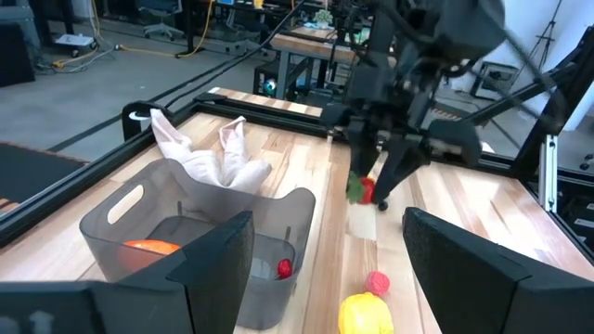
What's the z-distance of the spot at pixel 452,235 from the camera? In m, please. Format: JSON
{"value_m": 0.081}
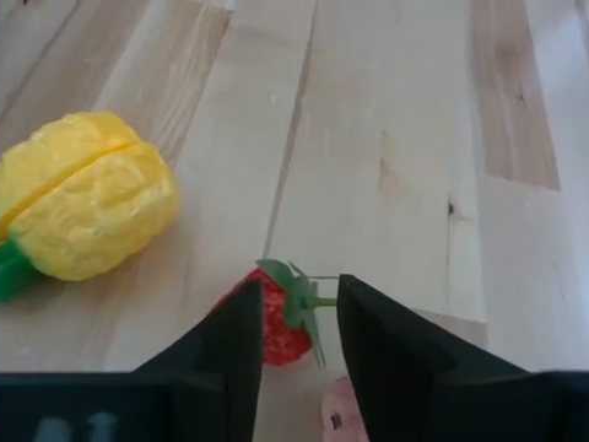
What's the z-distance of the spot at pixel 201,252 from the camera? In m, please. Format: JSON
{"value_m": 0.147}
